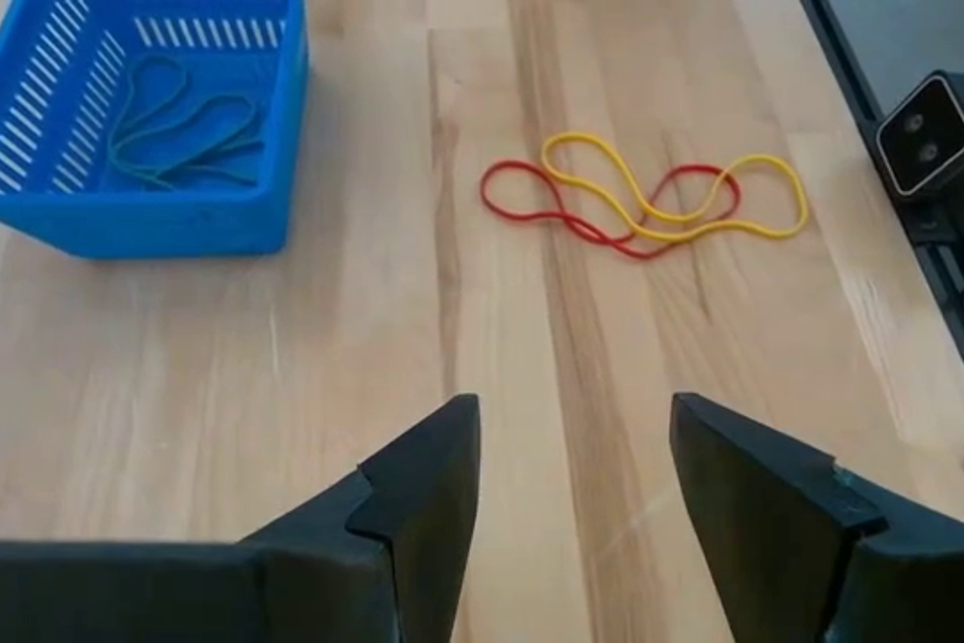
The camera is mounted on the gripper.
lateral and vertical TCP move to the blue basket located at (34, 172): 207 millimeters to the left, 35 millimeters up
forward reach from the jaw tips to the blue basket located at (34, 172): 141 millimeters
